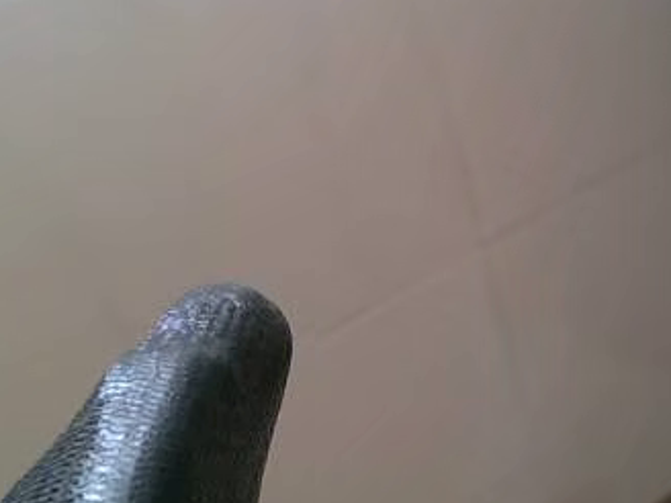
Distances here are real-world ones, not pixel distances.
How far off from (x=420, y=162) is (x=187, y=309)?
0.369 m

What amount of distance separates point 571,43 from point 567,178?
9.2cm

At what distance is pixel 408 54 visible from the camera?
1.349 ft

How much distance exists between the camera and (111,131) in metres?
0.376

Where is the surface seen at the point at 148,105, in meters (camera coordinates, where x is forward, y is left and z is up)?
(0.376, 0.080, 0.064)

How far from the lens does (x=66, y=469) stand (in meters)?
0.068

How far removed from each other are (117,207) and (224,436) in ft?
1.088

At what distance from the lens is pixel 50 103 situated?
1.180 feet

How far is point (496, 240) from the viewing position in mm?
511

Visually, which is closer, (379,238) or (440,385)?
(379,238)

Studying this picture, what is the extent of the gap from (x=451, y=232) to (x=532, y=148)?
0.227 feet

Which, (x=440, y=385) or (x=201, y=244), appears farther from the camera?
(x=440, y=385)

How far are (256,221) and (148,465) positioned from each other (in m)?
0.367

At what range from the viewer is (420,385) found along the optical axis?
55.8 centimetres

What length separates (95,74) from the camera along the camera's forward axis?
360 millimetres

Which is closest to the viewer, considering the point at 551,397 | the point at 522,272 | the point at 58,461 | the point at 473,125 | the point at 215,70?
the point at 58,461

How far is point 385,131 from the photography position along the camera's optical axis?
1.417ft

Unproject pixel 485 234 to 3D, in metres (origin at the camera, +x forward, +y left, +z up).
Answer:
(0.504, -0.092, 0.011)

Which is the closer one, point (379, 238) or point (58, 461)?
point (58, 461)

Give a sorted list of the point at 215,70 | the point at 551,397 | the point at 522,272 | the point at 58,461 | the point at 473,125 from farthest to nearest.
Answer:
1. the point at 551,397
2. the point at 522,272
3. the point at 473,125
4. the point at 215,70
5. the point at 58,461

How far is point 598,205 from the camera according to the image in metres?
0.530

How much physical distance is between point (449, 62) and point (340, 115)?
2.49 inches

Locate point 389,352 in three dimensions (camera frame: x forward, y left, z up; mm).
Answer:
(528, -35, -64)
